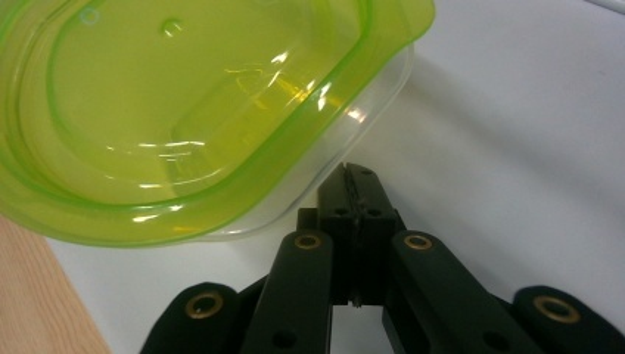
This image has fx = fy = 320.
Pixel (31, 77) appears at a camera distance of 17 cm.
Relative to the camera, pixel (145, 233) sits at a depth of 10 cm.
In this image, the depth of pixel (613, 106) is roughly 11 cm.
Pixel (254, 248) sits 10 cm from the camera.
